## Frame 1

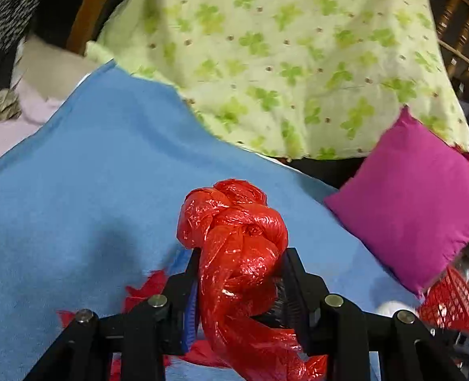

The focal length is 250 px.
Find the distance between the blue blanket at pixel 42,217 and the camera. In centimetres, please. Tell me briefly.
22.0 centimeters.
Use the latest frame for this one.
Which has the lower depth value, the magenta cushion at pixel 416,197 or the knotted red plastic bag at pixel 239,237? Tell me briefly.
Pretty sure it's the knotted red plastic bag.
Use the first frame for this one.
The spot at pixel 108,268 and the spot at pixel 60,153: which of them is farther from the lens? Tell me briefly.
The spot at pixel 60,153, I'd say.
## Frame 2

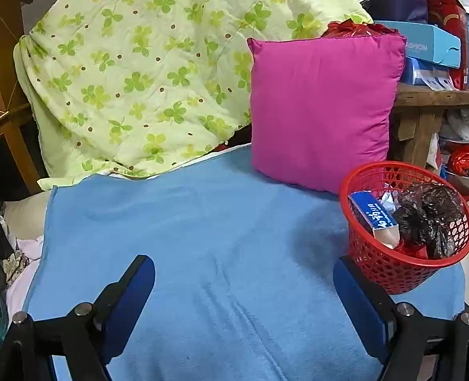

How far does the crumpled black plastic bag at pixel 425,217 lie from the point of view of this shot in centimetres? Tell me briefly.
It's about 25.8 centimeters away.
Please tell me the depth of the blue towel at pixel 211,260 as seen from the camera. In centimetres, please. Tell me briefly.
Depth: 45.6 centimeters.
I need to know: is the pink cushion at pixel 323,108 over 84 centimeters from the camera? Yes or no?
No
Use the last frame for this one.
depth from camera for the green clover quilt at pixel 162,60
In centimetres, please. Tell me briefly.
Depth: 94.2 centimeters.
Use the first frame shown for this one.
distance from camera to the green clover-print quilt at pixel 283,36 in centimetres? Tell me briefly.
Looks like 84.4 centimeters.
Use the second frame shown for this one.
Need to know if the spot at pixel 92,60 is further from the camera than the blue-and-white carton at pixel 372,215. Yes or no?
Yes
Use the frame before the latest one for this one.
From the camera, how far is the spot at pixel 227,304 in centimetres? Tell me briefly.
It's about 10.2 centimeters away.
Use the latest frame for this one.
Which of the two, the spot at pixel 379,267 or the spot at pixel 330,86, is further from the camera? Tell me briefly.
I think the spot at pixel 330,86.
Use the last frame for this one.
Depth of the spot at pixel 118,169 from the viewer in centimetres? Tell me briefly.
I'd estimate 81.4 centimeters.
